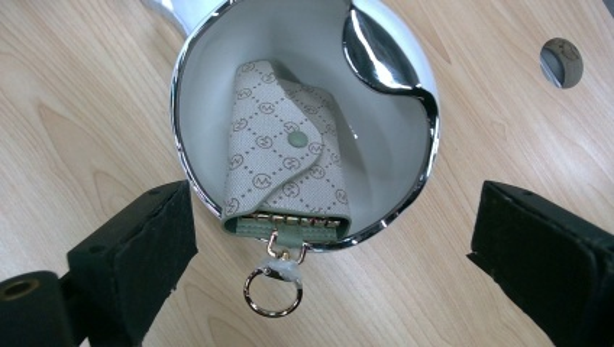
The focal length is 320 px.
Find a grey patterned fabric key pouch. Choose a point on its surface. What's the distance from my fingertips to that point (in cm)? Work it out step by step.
Where the fingertips would meet: pixel (331, 191), depth ≈ 11.2 cm
Grey patterned fabric key pouch: pixel (287, 206), depth ≈ 14.6 cm
Forward = object depth - fingertip depth = 14.6 - 11.2 = 3.4 cm
Right of the fingertips ≈ -1.8 cm
Down from the fingertips ≈ 0.9 cm
Total distance = √(forward² + right² + down²) = √(3.4² + (-1.8)² + 0.9²) = 4.0 cm
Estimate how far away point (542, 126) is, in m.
0.29
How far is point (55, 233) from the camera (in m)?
0.20
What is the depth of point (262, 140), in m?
0.16
